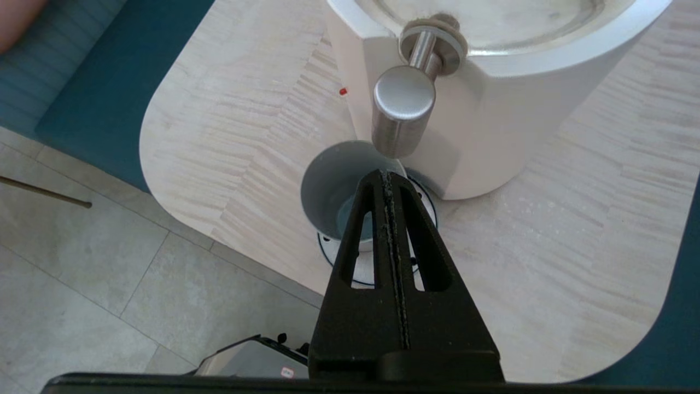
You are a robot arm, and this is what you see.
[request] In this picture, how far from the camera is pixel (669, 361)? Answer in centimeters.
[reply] 55.2 cm
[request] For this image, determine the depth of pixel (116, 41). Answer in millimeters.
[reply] 927 mm
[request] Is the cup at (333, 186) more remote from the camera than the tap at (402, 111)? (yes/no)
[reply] yes
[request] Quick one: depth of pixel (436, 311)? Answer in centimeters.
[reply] 7.7 cm
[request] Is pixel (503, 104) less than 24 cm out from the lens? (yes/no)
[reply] yes
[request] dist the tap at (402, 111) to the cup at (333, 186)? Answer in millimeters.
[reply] 146 mm
